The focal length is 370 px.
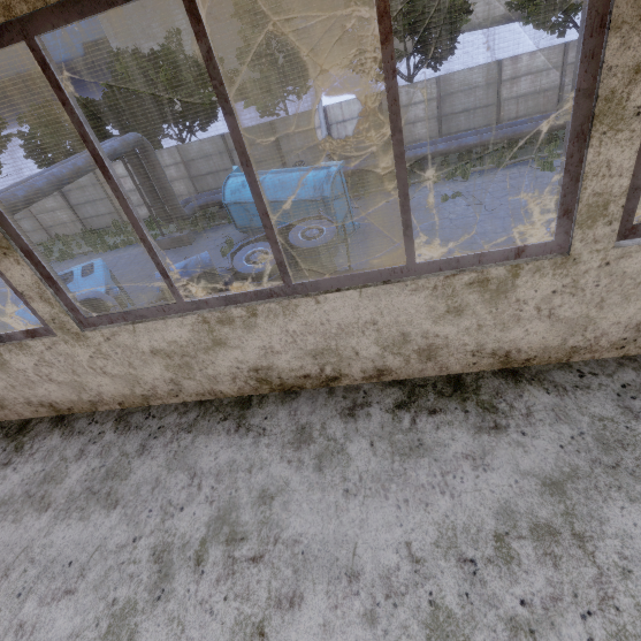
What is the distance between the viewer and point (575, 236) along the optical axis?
1828mm

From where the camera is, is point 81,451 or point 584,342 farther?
point 81,451

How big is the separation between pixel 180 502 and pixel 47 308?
4.94 ft

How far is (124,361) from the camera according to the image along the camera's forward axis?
267cm

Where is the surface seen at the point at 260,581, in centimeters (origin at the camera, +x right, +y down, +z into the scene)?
(-29, 126, 183)

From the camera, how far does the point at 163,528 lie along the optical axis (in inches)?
84.8

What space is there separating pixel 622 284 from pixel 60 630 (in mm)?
3385

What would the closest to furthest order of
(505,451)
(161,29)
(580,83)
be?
(580,83), (505,451), (161,29)

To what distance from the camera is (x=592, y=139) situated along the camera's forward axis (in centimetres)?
155

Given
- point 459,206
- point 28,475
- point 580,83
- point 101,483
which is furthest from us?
point 459,206

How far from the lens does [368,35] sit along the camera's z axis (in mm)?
19818

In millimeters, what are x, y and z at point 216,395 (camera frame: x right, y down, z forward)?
(-793, 566, 2834)

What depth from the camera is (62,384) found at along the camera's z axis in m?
2.89

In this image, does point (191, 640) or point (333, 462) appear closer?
point (191, 640)

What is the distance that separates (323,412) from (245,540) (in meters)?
0.86

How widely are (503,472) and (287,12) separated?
91.3 feet

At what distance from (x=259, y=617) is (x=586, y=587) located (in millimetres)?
1388

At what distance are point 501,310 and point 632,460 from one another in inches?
37.0

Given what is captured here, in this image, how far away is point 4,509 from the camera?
8.31 feet

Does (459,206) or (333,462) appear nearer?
(333,462)

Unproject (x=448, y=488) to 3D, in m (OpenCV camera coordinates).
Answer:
(0.66, 0.87, 1.95)

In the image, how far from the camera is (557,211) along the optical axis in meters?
1.79

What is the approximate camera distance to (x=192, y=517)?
7.10 ft
